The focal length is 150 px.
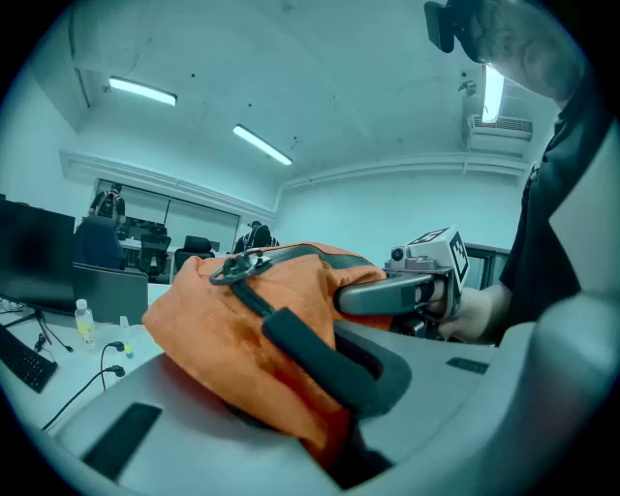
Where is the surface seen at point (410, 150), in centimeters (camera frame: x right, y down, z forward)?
(176.9, -170.5, 199.3)

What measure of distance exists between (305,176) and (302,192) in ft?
1.210

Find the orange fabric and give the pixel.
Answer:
(233, 330)

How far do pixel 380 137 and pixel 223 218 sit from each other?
3766 millimetres

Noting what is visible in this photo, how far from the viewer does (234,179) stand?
2875 mm

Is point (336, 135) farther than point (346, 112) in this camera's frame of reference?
Yes

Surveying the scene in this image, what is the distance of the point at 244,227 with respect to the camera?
3.618 m

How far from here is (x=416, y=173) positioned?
1.999 metres

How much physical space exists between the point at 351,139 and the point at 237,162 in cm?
244.7

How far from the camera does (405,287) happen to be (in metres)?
0.107

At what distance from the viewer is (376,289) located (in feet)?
0.340

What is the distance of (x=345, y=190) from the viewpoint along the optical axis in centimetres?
272.5

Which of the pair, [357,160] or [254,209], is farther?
[254,209]

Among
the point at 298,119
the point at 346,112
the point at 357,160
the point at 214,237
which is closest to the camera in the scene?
the point at 346,112

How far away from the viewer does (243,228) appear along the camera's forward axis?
11.817 ft

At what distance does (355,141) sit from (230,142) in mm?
2525

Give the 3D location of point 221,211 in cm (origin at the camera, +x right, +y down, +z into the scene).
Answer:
(-216.7, -88.4, 323.8)

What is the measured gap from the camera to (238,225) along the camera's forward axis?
11.649 feet
